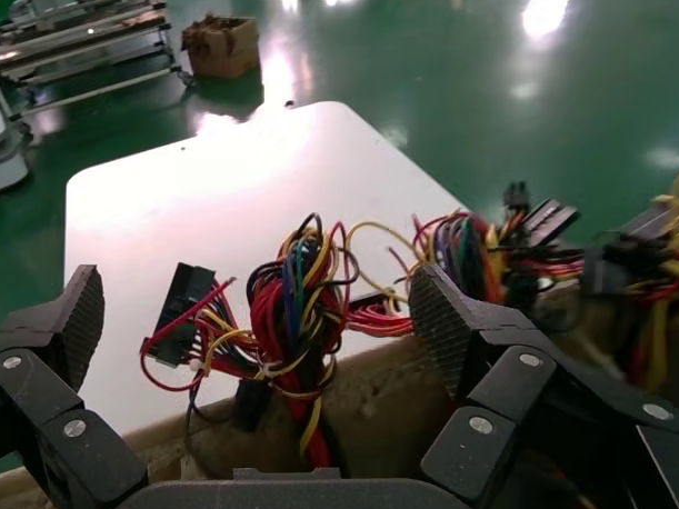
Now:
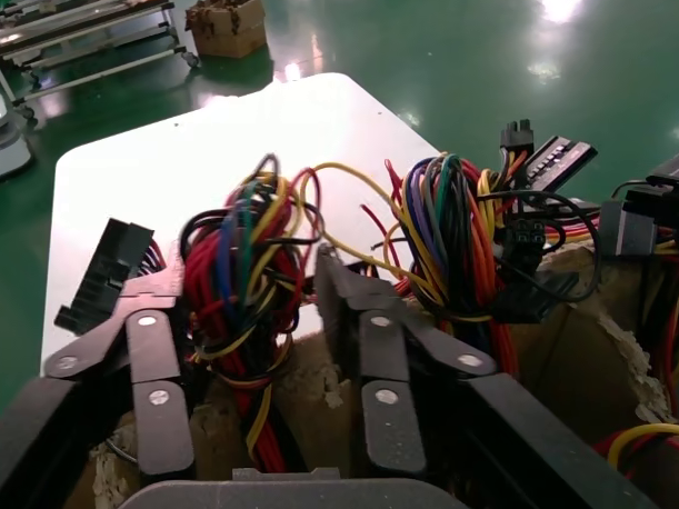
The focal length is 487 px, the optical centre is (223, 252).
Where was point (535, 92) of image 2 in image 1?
[517, 116]
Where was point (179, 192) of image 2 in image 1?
[188, 216]
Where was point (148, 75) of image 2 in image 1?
[144, 92]
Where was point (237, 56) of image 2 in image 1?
[231, 76]
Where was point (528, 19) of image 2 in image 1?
[510, 47]
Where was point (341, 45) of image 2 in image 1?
[332, 67]
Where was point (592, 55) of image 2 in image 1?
[571, 82]
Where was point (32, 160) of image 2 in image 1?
[29, 175]
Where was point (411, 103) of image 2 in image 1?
[398, 122]
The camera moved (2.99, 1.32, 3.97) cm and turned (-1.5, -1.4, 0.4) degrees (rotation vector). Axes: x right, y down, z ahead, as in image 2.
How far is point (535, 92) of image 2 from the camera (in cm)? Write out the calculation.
Match in image 1: (517, 116)
Lens distortion: small
With the camera's turn undone = (517, 116) rotated by (1.5, 1.4, -0.4) degrees = (535, 98)
Parallax in y = 98 - 92 = 6 px, too small to triangulate
Depth by eye ≈ 196.4 cm
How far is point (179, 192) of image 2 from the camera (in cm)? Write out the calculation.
Match in image 1: (188, 216)
Lens distortion: small
With the camera's turn undone = (188, 216) rotated by (1.5, 1.4, -0.4) degrees = (200, 203)
Parallax in x = 200 - 179 = 21 px
Pixels from centre = 200 - 223 = -23 px
Depth = (focal length · move right - pixels from centre · move ahead) / parallax = (487 · 2.99 - (-23) · 3.97) / 21 = (1456.13 - (-91.31)) / 21 = 1547.44 / 21 = 73.7 cm
